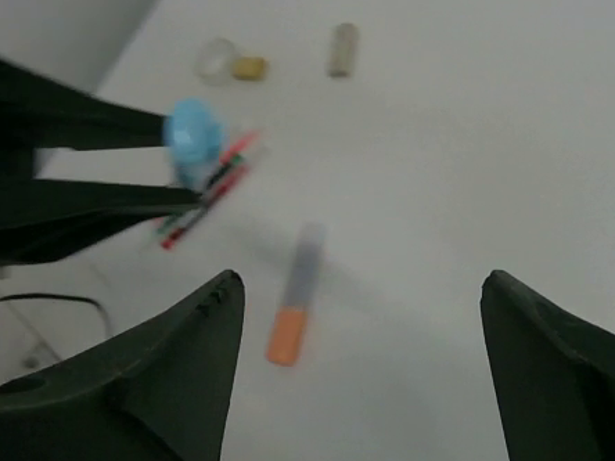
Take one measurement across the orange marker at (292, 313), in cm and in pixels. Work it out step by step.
True size ≈ 11.9 cm
Opposite edges: (280, 365), (315, 224)
Size in the image = √((315 − 280)² + (365 − 224)²) = 145 px
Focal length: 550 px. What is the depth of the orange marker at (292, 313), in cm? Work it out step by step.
Depth = focal length × true size / size in the image = 550 × 11.9 / 145 = 45.1 cm
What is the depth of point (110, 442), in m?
0.072
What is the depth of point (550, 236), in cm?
39.2
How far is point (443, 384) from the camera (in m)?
0.382
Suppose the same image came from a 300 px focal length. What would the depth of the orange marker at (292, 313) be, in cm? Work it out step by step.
Depth = focal length × true size / size in the image = 300 × 11.9 / 145 = 24.6 cm
